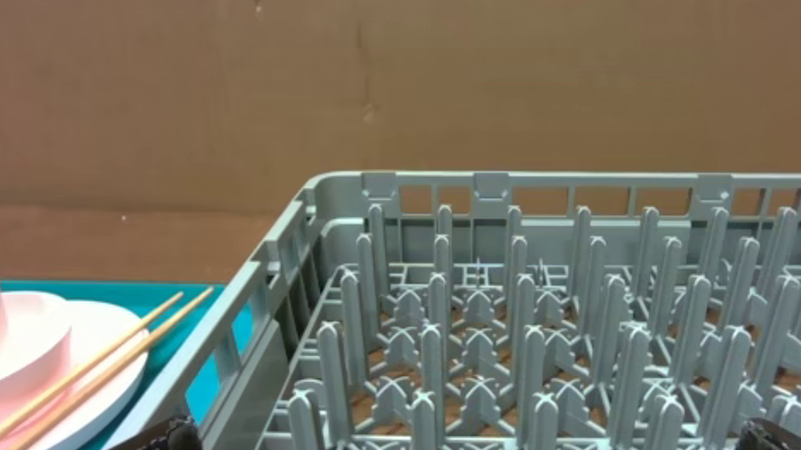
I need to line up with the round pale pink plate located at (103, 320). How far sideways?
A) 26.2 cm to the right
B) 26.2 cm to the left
B)

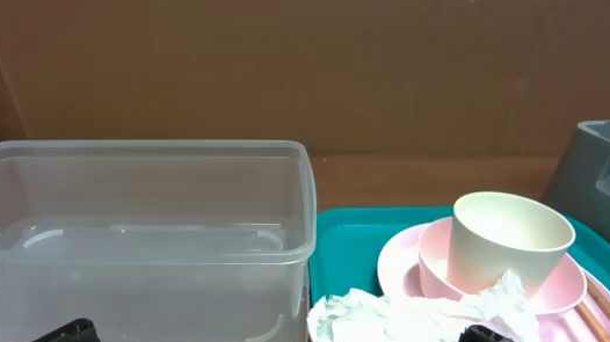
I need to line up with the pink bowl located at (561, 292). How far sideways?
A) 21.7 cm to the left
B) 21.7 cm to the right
B)

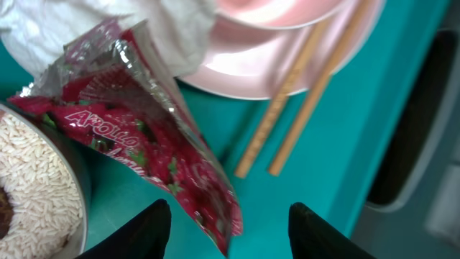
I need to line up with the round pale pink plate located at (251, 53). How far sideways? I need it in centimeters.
1.5 cm to the right

